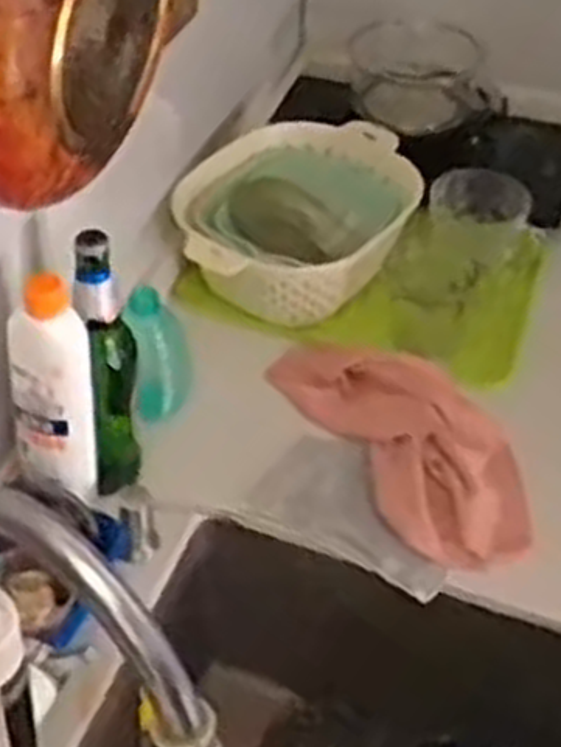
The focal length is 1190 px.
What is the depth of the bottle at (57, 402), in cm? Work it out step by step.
Endpoints: (43, 271), (60, 491)
Physical span ≈ 17.5 cm
Span in pixels = √((60 - 43)² + (491 - 271)²) = 221 px
Depth = focal length · physical span / span in pixels = 1190 · 17.5 / 221 = 94.2 cm
